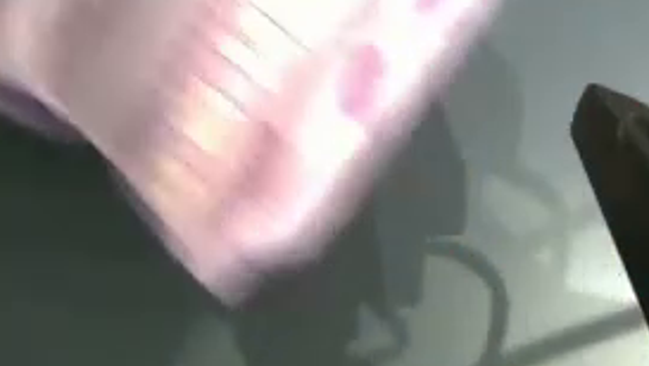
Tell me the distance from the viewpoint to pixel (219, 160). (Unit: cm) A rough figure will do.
Approx. 16 centimeters.
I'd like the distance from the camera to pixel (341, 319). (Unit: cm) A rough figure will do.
Approx. 27 centimeters.
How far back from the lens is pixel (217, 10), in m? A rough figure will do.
Approx. 0.15 meters.
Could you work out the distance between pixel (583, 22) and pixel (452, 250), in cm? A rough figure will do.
Approx. 8 centimeters.
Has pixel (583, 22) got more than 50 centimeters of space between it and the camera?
No.
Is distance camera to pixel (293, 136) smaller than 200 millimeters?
Yes.
